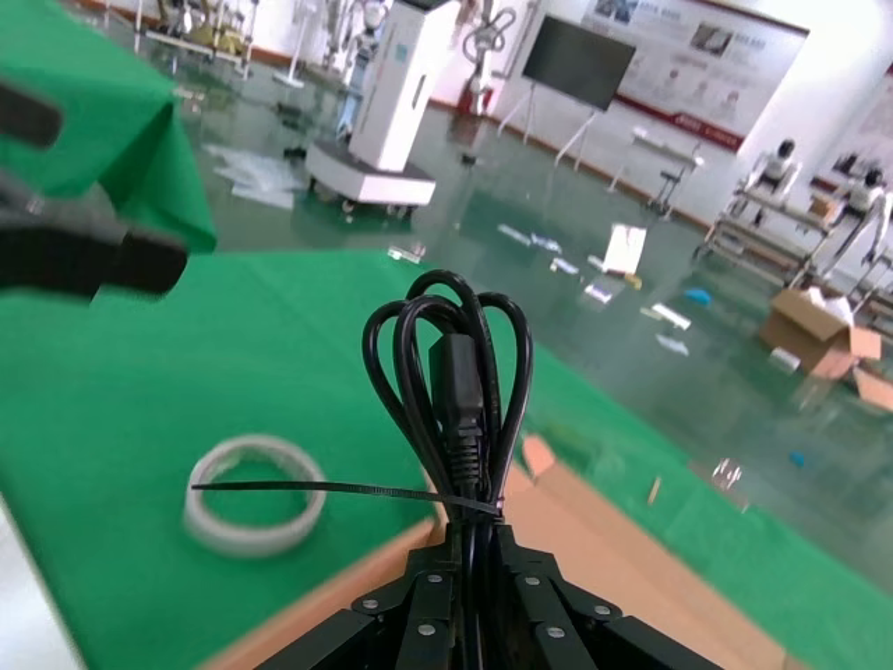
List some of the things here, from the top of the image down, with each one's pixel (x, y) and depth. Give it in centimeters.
1. black display screen: [581, 63]; 650.0 cm
2. white wall poster: [709, 70]; 629.8 cm
3. white wheeled machine: [374, 168]; 307.1 cm
4. white paper sheet: [283, 200]; 295.4 cm
5. brown cardboard box: [826, 208]; 550.9 cm
6. white paper sheet: [625, 247]; 387.6 cm
7. blue plastic piece: [701, 296]; 451.1 cm
8. white paper sheet: [680, 321]; 376.0 cm
9. brown cardboard box: [826, 346]; 354.8 cm
10. white paper sheet: [677, 346]; 333.8 cm
11. white tape roll: [230, 539]; 33.2 cm
12. brown cardboard box: [596, 547]; 45.8 cm

